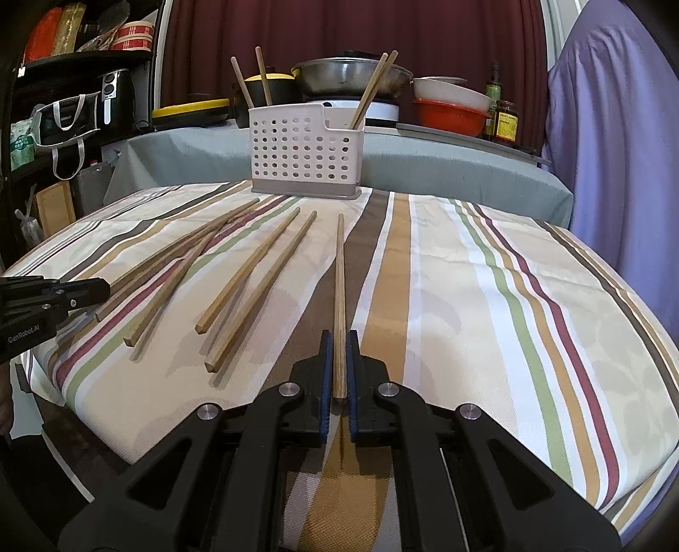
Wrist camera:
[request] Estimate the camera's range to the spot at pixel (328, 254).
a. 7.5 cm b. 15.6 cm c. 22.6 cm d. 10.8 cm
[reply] c
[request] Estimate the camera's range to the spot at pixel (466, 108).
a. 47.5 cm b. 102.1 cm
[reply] a
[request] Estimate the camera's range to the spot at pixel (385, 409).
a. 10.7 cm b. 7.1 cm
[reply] b
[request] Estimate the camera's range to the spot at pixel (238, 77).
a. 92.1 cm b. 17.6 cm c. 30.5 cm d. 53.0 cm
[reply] c
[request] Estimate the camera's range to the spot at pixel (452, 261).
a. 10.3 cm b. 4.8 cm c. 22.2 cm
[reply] c
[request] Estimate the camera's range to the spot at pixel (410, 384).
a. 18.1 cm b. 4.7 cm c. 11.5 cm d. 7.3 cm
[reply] c
